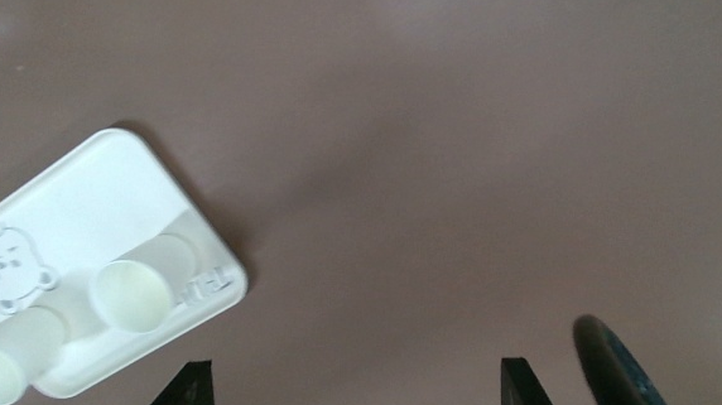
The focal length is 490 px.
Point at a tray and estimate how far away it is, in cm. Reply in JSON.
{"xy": [109, 194], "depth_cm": 49.4}
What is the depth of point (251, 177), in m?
0.485
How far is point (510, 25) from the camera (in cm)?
42.8
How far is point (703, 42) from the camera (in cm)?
42.3
